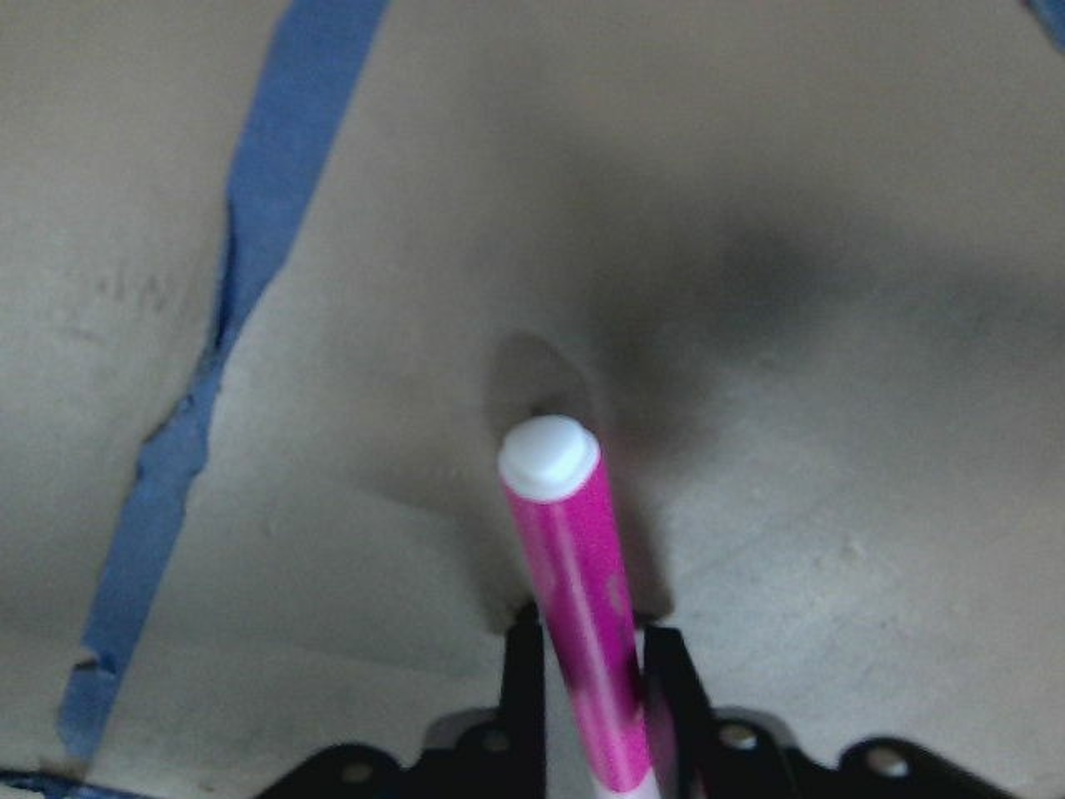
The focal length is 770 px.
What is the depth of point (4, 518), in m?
0.129
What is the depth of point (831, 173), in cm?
9.5
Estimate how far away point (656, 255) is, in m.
0.102
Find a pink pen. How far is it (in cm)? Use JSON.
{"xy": [553, 470], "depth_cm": 11.1}
